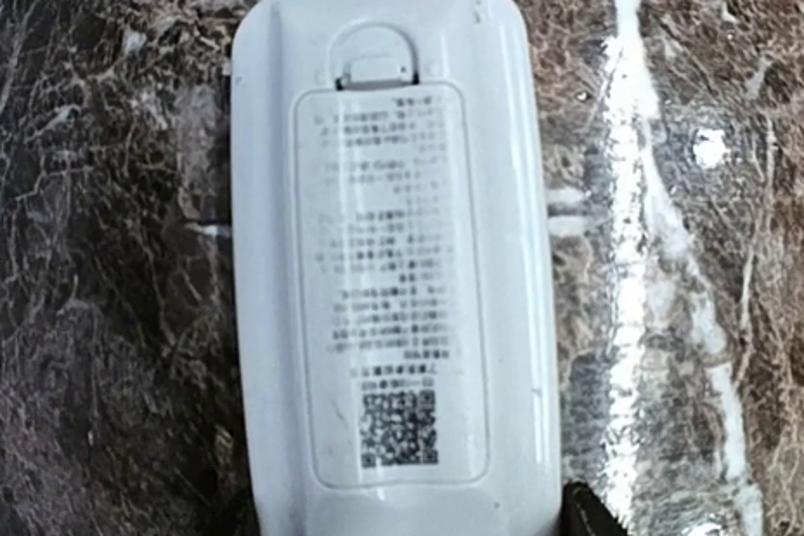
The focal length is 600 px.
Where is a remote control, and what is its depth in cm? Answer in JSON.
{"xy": [390, 306], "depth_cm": 7.9}
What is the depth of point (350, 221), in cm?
8.1
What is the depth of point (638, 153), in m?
0.11
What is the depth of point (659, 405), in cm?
9.8
